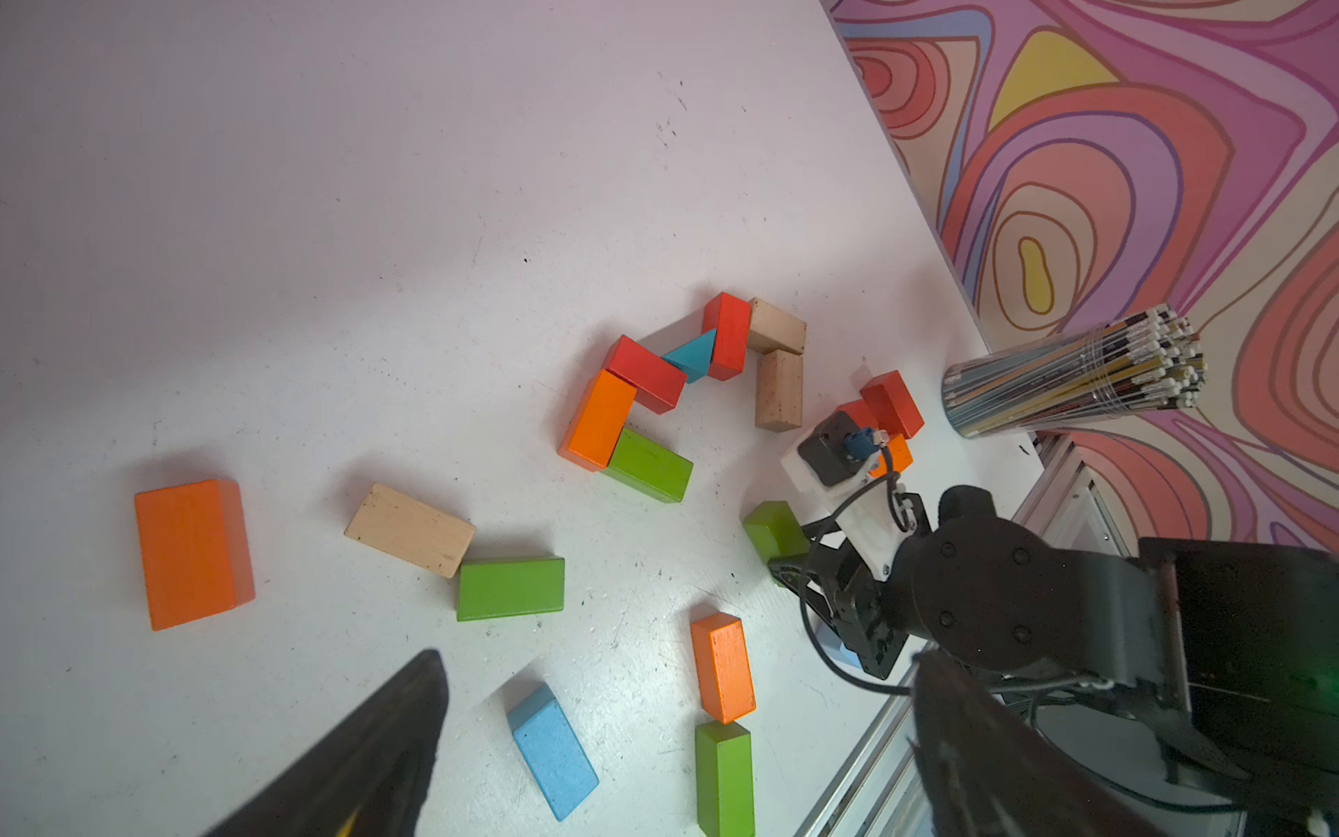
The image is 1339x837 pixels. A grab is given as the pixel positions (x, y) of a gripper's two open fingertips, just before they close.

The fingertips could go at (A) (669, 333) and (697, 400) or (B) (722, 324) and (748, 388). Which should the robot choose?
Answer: A

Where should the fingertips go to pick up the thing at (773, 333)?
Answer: [[671, 338], [695, 396]]

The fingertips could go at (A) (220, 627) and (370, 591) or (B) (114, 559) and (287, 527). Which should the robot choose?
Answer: B

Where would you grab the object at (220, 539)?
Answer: [[135, 567], [273, 534]]

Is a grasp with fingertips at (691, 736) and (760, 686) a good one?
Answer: No

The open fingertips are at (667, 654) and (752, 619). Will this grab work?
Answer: Yes

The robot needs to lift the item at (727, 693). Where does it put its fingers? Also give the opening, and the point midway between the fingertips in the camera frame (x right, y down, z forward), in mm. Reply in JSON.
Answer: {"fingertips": [[681, 697], [752, 656]], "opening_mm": 64, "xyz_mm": [34, 183, 345]}

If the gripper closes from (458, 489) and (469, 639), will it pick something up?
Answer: Yes

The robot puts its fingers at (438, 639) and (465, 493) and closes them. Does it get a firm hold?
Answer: Yes

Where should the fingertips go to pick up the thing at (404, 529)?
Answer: [[432, 628], [487, 511]]

